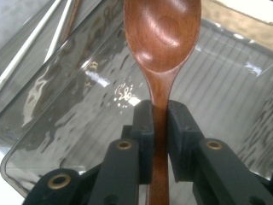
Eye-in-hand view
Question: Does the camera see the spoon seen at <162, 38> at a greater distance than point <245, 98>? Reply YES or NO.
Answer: NO

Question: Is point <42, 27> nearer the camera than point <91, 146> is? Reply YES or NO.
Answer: NO

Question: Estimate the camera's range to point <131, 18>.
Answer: Around 0.083 m

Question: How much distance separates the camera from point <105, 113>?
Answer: Around 0.217 m

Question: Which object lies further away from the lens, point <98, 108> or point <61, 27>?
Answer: Point <61, 27>

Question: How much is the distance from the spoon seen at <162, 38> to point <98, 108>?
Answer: Around 0.154 m

